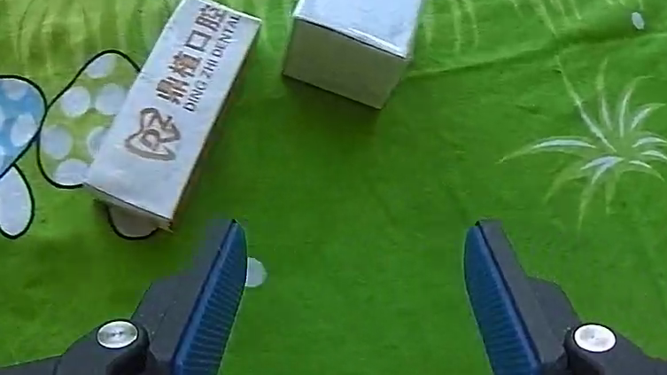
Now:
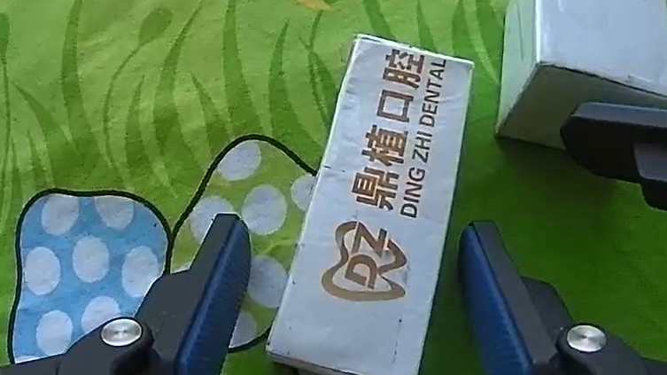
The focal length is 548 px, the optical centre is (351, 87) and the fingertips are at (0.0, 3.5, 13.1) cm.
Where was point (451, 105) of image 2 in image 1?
[236, 46]
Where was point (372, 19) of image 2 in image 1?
out of view
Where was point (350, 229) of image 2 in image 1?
[149, 112]
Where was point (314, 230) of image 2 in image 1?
[127, 110]
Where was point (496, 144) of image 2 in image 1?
[281, 80]
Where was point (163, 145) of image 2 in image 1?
[54, 50]
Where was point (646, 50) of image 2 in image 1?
[387, 20]
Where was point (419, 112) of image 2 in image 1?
[213, 47]
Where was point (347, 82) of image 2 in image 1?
[171, 21]
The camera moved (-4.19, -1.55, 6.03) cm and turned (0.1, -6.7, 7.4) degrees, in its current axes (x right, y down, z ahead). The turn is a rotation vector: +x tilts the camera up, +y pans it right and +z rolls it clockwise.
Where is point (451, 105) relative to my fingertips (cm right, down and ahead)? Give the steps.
Same point in image 1: (236, 46)
Lens distortion: small
With the camera's turn undone = (236, 46) rotated by (-0.1, 6.7, -7.4) degrees = (297, 58)
Shift in x = 297 − 451 = -154 px
Pixels from centre = 297 − 351 = -54 px
Depth = (focal length × move right − pixels from centre × move ahead) ÷ shift = (548 × (-4.19) − (-54) × 6.03) ÷ (-154) = (-2296.12 − (-325.62)) ÷ (-154) = -1970.5 ÷ (-154) = 12.8 cm
Right of the camera = (x − centre x) × depth ÷ focal length = (451 − 351) × 12.8 ÷ 548 = 2.3 cm
Down from the camera = (y − centre y) × depth ÷ focal length = (105 − 87) × 12.8 ÷ 548 = 0.4 cm
From the fingertips = (right, down, depth) − fingertips = (2.3, 0.4, 12.8) − (0.0, 3.5, 13.1) = (2.3, -3.1, -0.3) cm
Between the fingers? no
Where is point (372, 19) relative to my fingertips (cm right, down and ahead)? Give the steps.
Same point in image 1: out of view, so can't triangulate
Estimated depth ≈ 16.0 cm
Right of the camera = (x − centre x) × depth ÷ focal length = (372 − 351) × 16.0 ÷ 548 = 0.6 cm
Down from the camera = (y − centre y) × depth ÷ focal length = (19 − 87) × 16.0 ÷ 548 = -2.0 cm
From the fingertips = (right, down, depth) − fingertips = (0.6, -2.0, 16.0) − (0.0, 3.5, 13.1) = (0.6, -5.5, 2.9) cm
Between the fingers? no
